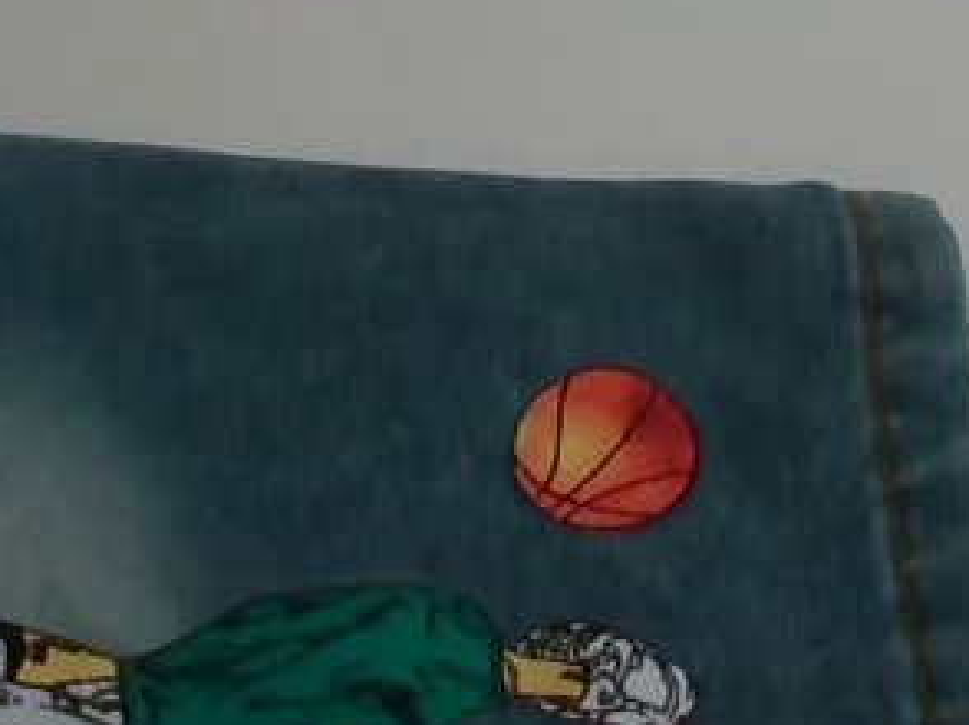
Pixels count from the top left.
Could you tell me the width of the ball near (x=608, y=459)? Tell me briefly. The ball near (x=608, y=459) is roughly 0.027 m across.
